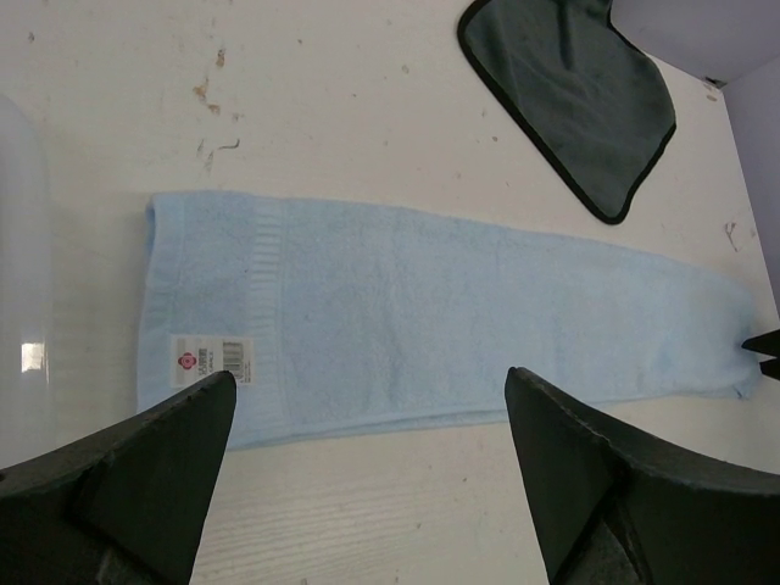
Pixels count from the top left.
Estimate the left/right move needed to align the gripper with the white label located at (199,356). 11.0 centimeters to the left.
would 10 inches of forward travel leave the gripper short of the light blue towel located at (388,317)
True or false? False.
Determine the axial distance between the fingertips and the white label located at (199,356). 8.2 centimeters.
